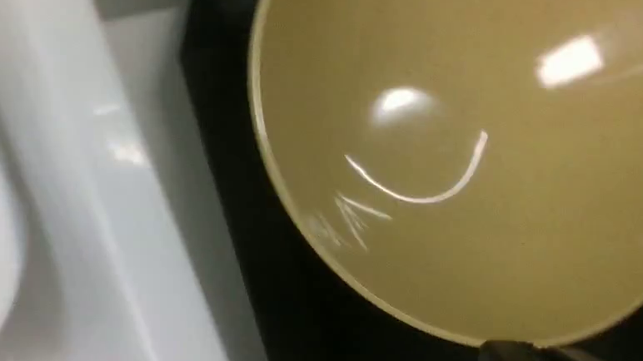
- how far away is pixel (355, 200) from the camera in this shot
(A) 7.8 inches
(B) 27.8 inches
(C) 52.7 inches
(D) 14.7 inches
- D
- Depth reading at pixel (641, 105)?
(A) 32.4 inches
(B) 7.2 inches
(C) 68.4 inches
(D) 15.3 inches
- D
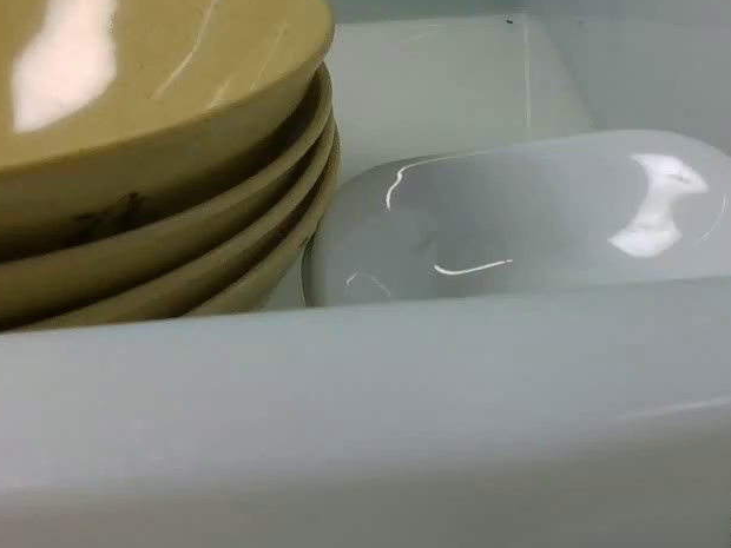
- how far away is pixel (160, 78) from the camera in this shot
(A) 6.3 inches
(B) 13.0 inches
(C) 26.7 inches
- B
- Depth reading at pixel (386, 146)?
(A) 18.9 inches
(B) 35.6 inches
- A
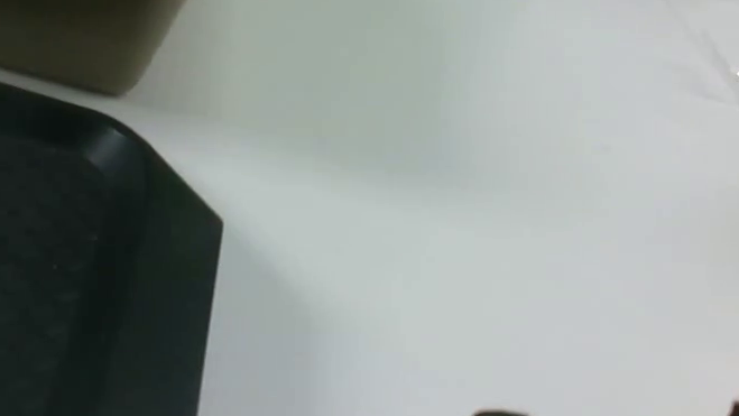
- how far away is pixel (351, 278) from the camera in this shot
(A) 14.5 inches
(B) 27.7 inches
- A
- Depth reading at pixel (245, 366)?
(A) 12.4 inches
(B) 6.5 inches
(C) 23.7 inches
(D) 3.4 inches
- A
